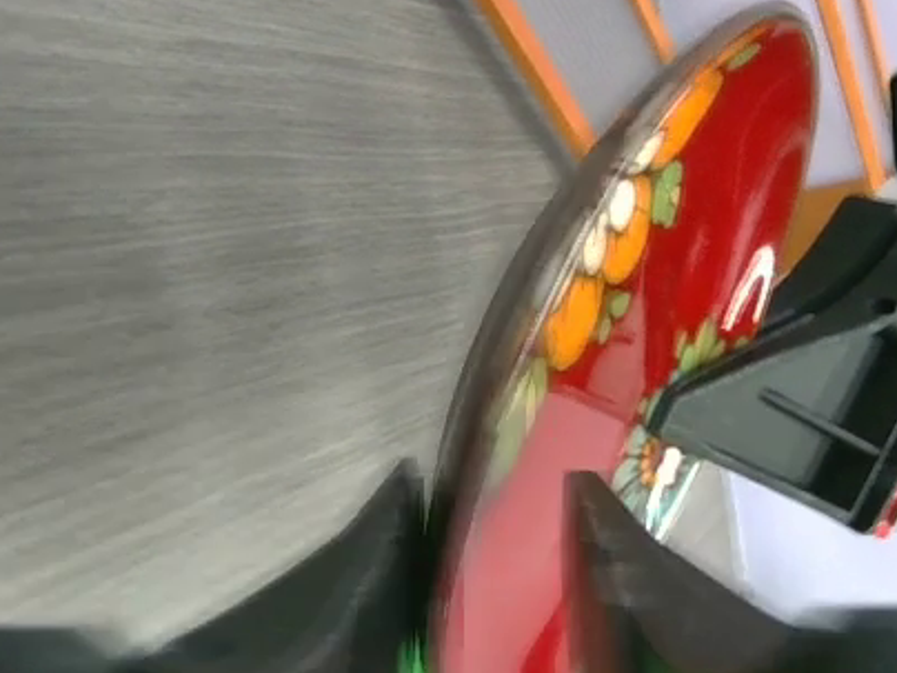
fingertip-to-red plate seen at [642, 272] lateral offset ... right: 0.030 meters
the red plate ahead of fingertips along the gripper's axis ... 0.054 meters
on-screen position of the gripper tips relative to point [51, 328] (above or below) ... below
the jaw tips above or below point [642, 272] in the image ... below
